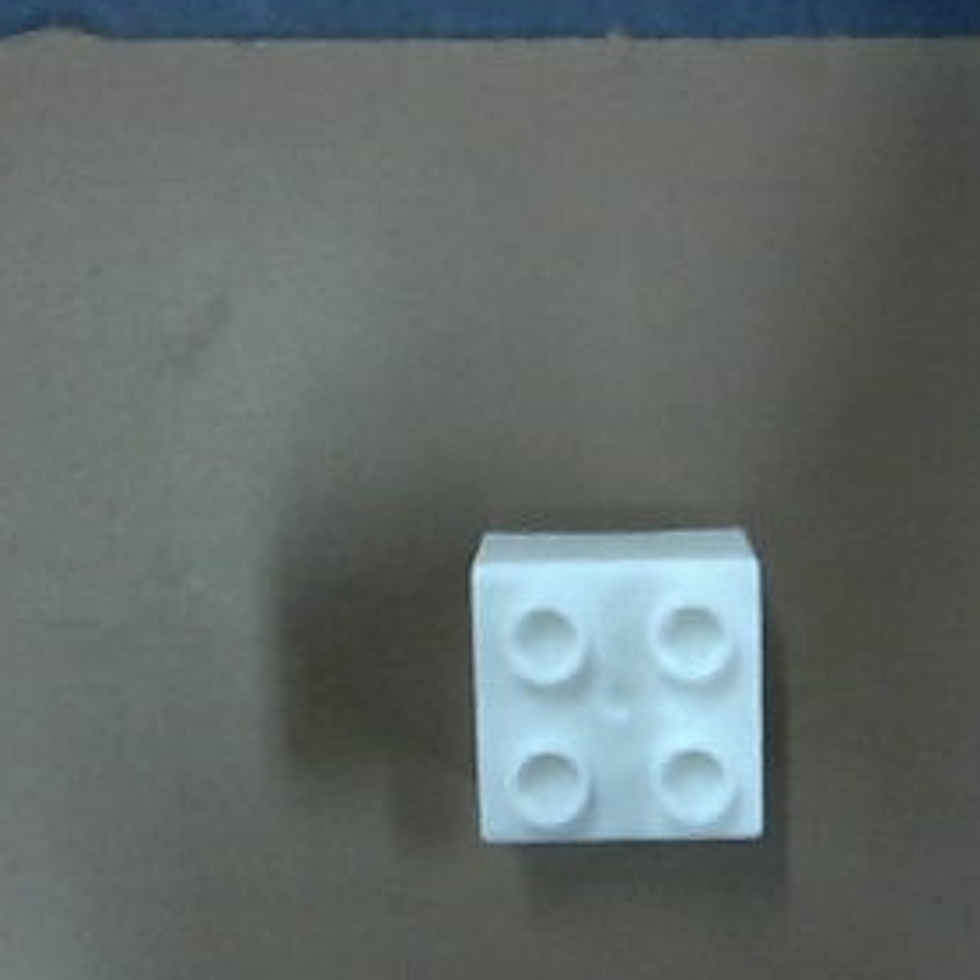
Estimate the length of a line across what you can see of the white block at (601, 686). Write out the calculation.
Physical size ~ 3.1 cm
Edges: (478, 688), (761, 684)
Apparent size = sqrt((761 - 478)**2 + (688 - 684)**2) = 283 px
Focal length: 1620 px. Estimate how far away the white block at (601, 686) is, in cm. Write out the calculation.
Depth = focal length * physical size / apparent size = 1620 * 3.1 / 283 = 17.7 cm
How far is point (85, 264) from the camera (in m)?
0.191
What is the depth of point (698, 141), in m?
0.189
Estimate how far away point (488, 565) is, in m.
0.178
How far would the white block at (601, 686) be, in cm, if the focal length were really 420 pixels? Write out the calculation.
Depth = focal length * physical size / apparent size = 420 * 3.1 / 283 = 4.6 cm
